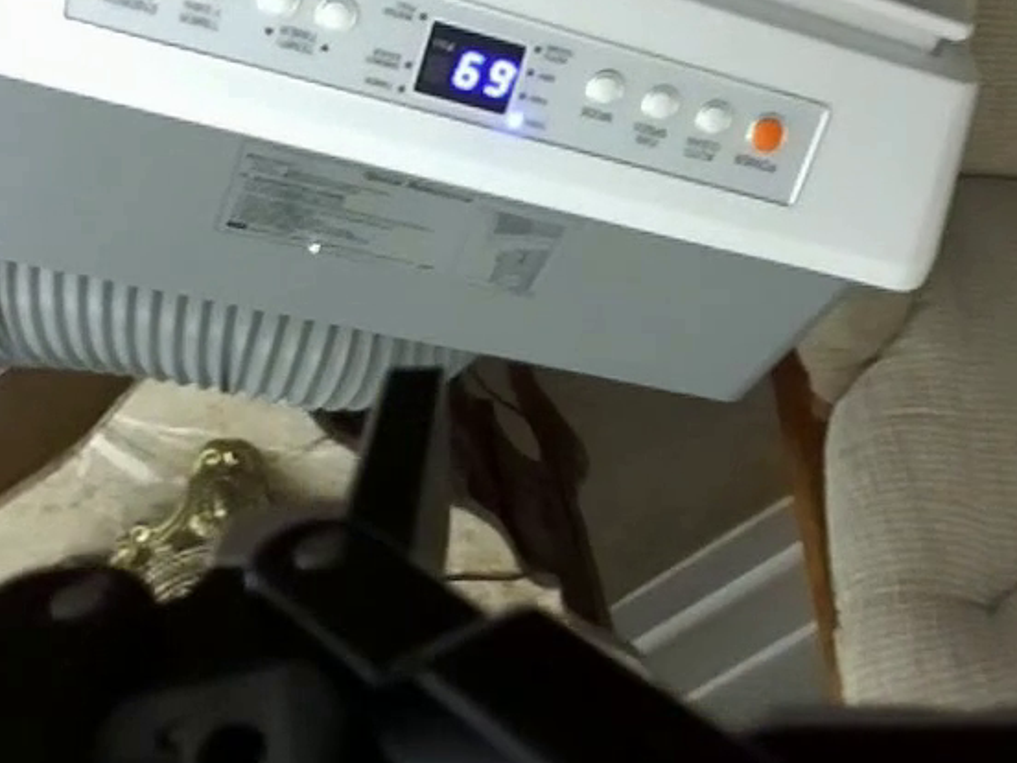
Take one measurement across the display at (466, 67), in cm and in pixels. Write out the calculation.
Physical span ≈ 3.9 cm
Edges: (424, 55), (516, 82)
Apparent span = √((516 − 424)² + (82 − 55)²) = 96 px
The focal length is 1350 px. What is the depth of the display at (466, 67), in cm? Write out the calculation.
Distance = focal length × physical span / apparent span = 1350 × 3.9 / 96 = 54.8 cm
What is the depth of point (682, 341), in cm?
67.9
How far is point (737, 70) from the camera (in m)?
0.569
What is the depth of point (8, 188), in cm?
55.0
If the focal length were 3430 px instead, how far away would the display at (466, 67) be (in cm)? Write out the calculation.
Distance = focal length × physical span / apparent span = 3430 × 3.9 / 96 = 139.3 cm
